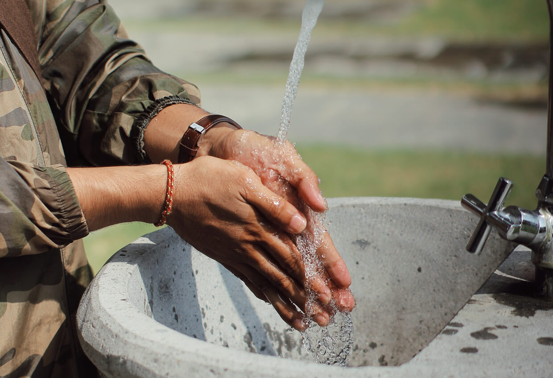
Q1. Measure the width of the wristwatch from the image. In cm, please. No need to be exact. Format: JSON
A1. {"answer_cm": 2}

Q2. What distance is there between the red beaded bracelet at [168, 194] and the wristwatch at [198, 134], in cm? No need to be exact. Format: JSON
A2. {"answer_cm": 12}

